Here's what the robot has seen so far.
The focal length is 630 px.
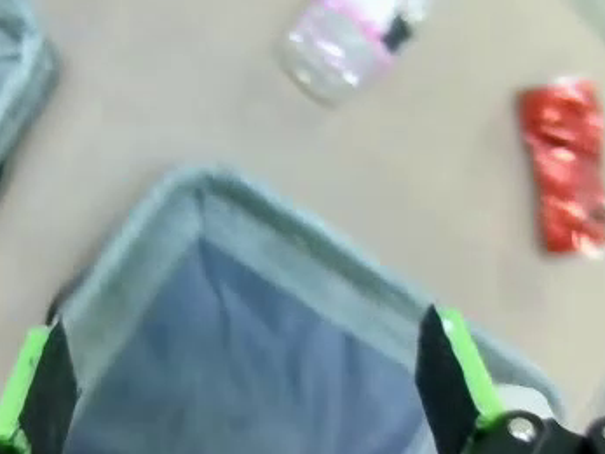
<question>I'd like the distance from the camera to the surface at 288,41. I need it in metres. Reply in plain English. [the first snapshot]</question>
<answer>The surface at 288,41 sits 0.380 meters from the camera.</answer>
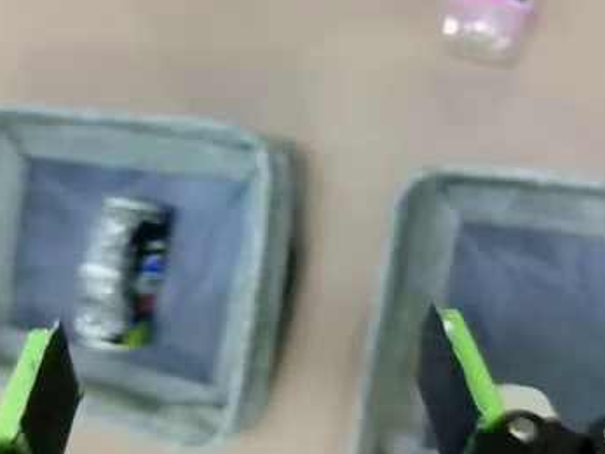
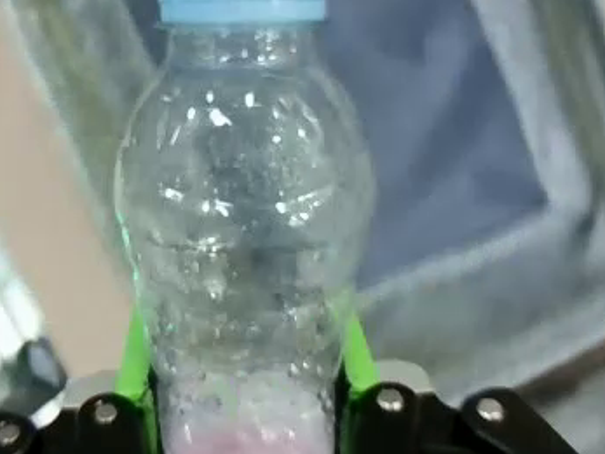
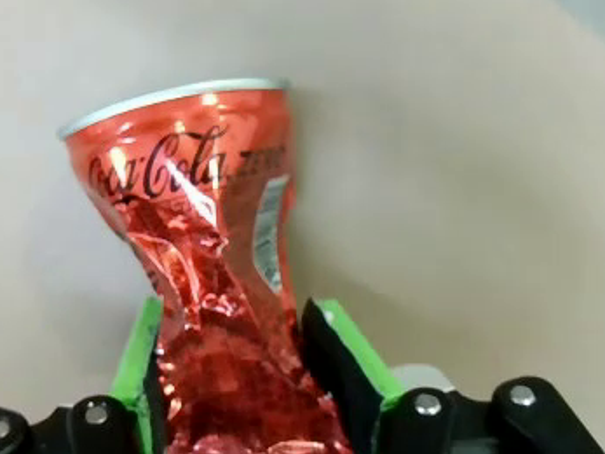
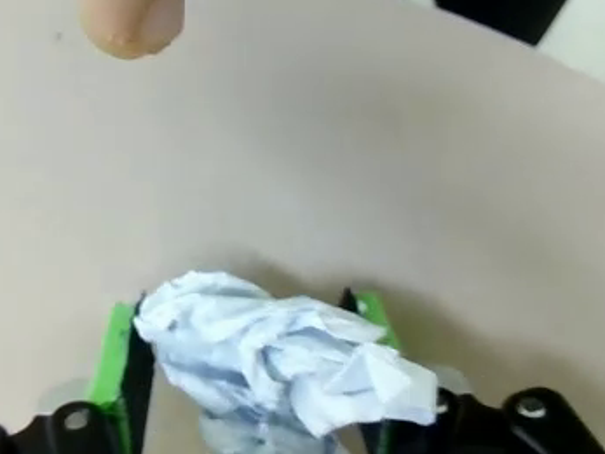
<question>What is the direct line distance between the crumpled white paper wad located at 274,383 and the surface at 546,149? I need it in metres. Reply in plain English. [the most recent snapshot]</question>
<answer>From the crumpled white paper wad located at 274,383 to the surface at 546,149 it is 0.089 meters.</answer>
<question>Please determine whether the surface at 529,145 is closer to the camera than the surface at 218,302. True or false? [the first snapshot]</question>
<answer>False.</answer>
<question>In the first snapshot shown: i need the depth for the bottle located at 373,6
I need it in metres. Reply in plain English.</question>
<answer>From the lens, the bottle located at 373,6 is about 0.348 meters away.</answer>
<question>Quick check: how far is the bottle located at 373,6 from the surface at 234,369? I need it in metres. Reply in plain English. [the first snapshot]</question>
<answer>The actual distance between the bottle located at 373,6 and the surface at 234,369 is close to 0.225 meters.</answer>
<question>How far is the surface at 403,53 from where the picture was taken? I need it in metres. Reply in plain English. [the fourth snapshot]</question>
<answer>The estimated depth of the surface at 403,53 from the camera is 0.164 meters.</answer>
